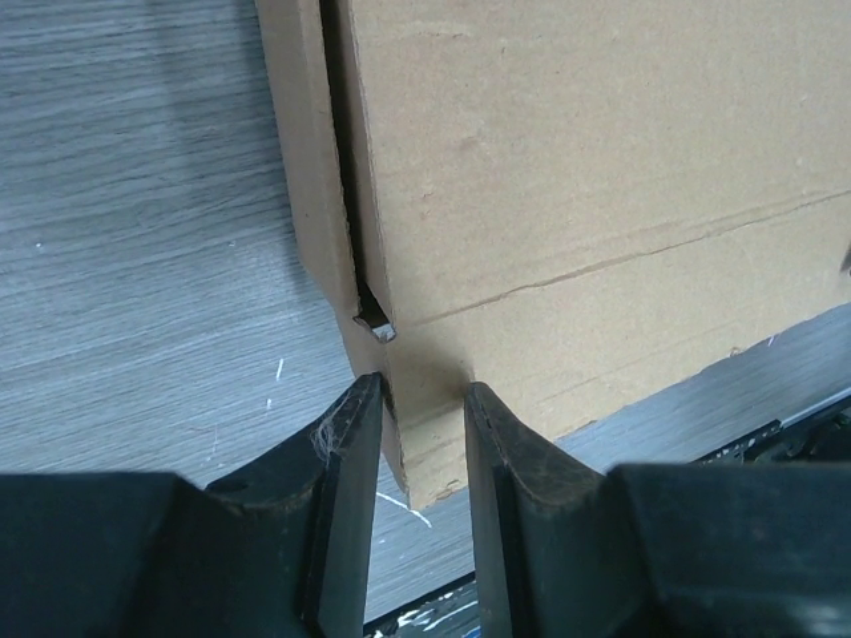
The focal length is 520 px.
**How far does the hand need to go straight ahead to be even with the cardboard located at 599,200 (centimetres)? Just the number.**
4.1

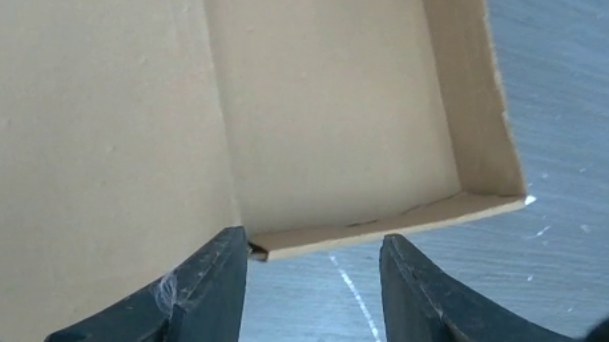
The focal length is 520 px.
**How far does the hand need to go straight ahead to be even with the box located at 150,60 (centimetres)? Just the number.**
17.8

